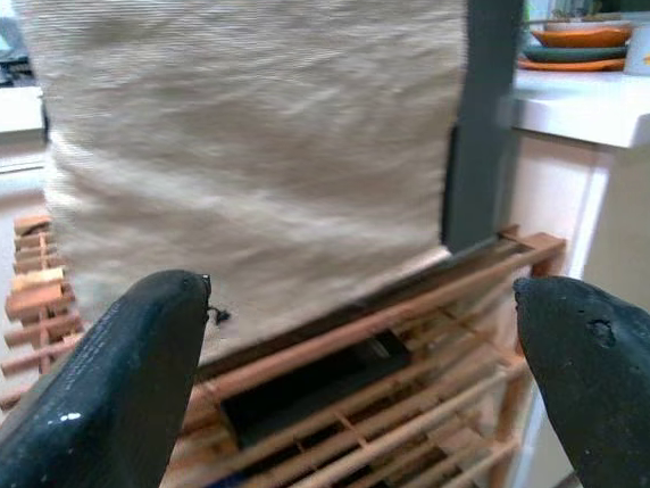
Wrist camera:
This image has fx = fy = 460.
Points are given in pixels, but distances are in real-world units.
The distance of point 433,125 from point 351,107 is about 9 centimetres.
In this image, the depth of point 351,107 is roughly 34 centimetres.
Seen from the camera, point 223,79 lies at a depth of 29 centimetres.
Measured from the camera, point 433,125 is 40 centimetres away.
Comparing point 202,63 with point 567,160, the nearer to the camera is point 202,63.
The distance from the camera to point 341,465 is 49 centimetres.
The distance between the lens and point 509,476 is 76 centimetres.
